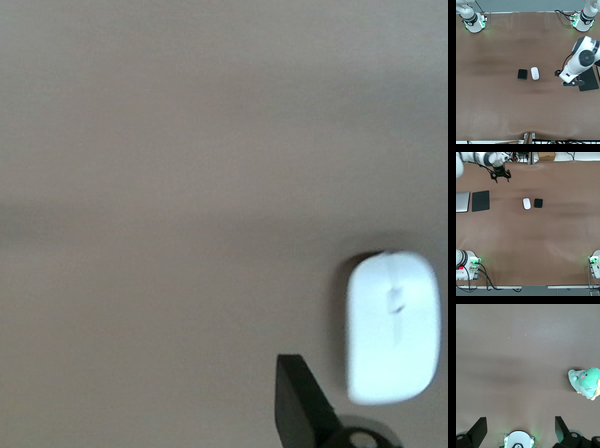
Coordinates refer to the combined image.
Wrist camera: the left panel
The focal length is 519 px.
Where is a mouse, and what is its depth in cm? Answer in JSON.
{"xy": [392, 326], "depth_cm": 33.0}
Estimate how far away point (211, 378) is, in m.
0.368
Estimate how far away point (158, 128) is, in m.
0.322
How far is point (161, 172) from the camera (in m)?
0.329
